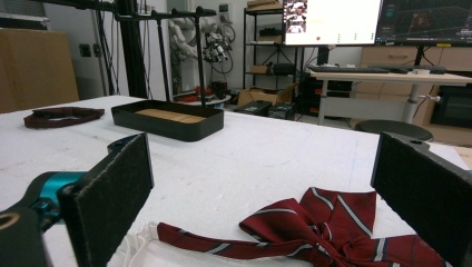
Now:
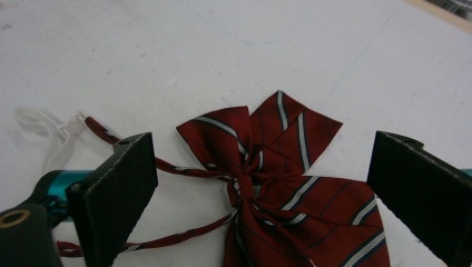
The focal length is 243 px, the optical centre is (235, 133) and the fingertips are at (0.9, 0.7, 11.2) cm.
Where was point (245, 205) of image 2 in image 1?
[339, 262]
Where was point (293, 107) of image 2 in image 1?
[329, 194]
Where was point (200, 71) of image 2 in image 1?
[240, 187]
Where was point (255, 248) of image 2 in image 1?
out of view
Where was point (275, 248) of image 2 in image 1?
out of view
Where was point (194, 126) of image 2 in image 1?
[256, 218]
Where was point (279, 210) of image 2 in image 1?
[373, 262]
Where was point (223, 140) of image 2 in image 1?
[289, 218]
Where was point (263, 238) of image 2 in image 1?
out of view
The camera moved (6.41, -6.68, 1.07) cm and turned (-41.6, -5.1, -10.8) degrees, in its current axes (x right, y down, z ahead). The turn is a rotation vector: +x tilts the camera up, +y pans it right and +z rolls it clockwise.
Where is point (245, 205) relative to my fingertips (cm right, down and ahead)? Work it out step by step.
In image 1: (339, 262)
Lens distortion: small
With the camera's turn undone = (339, 262) rotated by (41.6, 5.1, 10.8) degrees = (344, 94)
Parallax in y = 94 − 205 = -111 px
Pixels from centre = 94 − 133 = -39 px
Depth = (focal length × move down − pixels from centre × move ahead) ÷ parallax = (243 × (-6.68) − (-39) × 1.07) ÷ (-111) = (-1623.24 − (-41.73)) ÷ (-111) = -1581.51 ÷ (-111) = 14.2 cm
Right of the camera = (x − centre x) × depth ÷ focal length = (245 − 235) × 14.2 ÷ 243 = 0.6 cm
Down from the camera = (y − centre y) × depth ÷ focal length = (205 − 133) × 14.2 ÷ 243 = 4.2 cm
From the fingertips = (right, down, depth) − fingertips = (0.6, 4.2, 14.2) − (0.9, 0.7, 11.2) = (-0.3, 3.5, 3.0) cm
If I closed now, would that point be between the fingertips? no
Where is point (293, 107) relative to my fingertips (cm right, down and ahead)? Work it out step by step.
In image 1: (329, 194)
Lens distortion: small
With the camera's turn undone = (329, 194) rotated by (41.6, 5.1, 10.8) degrees = (366, 29)
Parallax in y = 29 − 107 = -78 px
Pixels from centre = 29 − 133 = -104 px
Depth = (focal length × move down − pixels from centre × move ahead) ÷ parallax = (243 × (-6.68) − (-104) × 1.07) ÷ (-78) = (-1623.24 − (-111.28)) ÷ (-78) = -1511.96 ÷ (-78) = 19.4 cm
Right of the camera = (x − centre x) × depth ÷ focal length = (293 − 235) × 19.4 ÷ 243 = 4.6 cm
Down from the camera = (y − centre y) × depth ÷ focal length = (107 − 133) × 19.4 ÷ 243 = -2.1 cm
From the fingertips = (right, down, depth) − fingertips = (4.6, -2.1, 19.4) − (0.9, 0.7, 11.2) = (3.7, -2.8, 8.2) cm
If I closed now, would that point be between the fingertips? no
